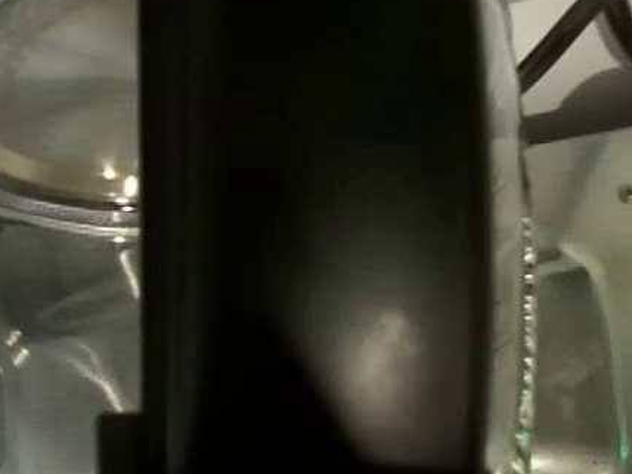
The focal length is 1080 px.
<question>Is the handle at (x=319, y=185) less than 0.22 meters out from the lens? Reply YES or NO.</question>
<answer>YES</answer>
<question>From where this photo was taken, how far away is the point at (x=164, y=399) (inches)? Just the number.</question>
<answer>4.6</answer>
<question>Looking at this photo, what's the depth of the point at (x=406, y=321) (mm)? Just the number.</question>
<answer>119</answer>
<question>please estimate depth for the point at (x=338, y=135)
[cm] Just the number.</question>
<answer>11.6</answer>
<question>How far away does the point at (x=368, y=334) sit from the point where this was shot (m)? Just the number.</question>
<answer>0.118</answer>
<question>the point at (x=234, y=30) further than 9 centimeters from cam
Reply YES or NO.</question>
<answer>YES</answer>
